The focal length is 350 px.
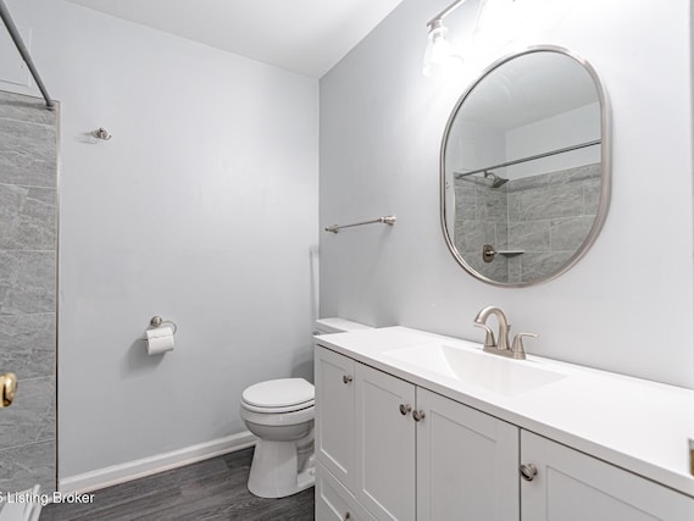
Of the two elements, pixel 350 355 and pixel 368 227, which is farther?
pixel 368 227

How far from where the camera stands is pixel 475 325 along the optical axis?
1.26 meters

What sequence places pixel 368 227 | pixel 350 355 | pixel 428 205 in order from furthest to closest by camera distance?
pixel 368 227 > pixel 428 205 > pixel 350 355

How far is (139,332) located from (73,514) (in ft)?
2.81

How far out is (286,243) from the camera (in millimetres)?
2444

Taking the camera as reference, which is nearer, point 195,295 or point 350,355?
point 350,355

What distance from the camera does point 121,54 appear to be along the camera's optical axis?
6.33ft

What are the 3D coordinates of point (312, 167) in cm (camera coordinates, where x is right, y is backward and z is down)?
(-25, -255, -67)

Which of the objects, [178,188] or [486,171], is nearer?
[486,171]

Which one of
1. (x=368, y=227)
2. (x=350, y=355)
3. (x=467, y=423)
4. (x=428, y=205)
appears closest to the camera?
(x=467, y=423)

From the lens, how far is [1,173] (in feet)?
5.24

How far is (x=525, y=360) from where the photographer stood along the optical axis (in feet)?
3.84

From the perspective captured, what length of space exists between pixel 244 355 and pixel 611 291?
197 centimetres

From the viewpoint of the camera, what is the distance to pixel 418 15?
5.59 feet

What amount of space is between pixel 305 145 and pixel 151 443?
2.09 meters

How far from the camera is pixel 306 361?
251 centimetres

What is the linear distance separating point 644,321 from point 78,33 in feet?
8.92

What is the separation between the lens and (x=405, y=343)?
143 centimetres

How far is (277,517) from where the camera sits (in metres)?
1.63

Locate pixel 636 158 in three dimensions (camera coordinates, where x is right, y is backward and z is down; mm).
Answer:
(816, -993, -289)

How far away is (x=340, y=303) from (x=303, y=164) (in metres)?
1.03

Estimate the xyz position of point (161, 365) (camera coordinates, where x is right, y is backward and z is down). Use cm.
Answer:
(-107, -203, 60)

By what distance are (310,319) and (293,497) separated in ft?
3.54
